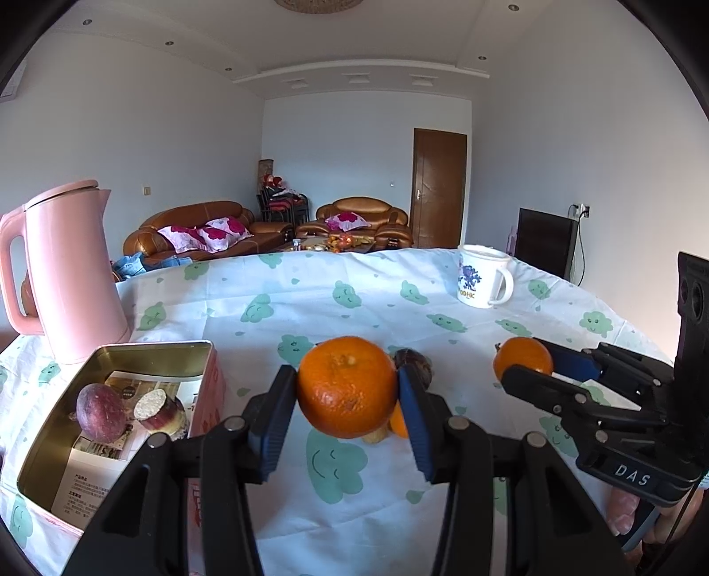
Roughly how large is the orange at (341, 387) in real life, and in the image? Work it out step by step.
True span ≈ 4.2 cm
Edges: (297, 387), (397, 387)
Span in the image = 397 − 297 = 100 px
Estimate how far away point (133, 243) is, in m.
1.867
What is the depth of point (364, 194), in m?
4.109
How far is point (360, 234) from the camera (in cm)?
327.5
